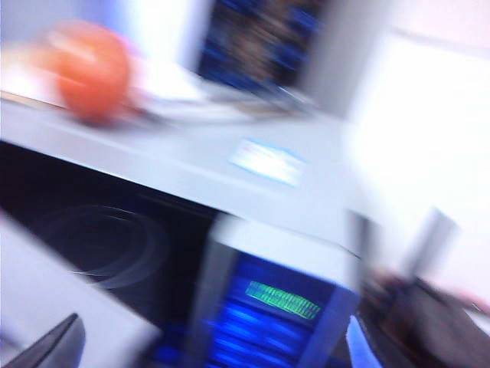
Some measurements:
Query: Can you confirm the blue-edged sticker lies to the right of the end effector? True or false?
Result: True.
Query: Give the along-axis distance from the fingertip plane to the blue-edged sticker. (in centimetres)
Result: 22.0
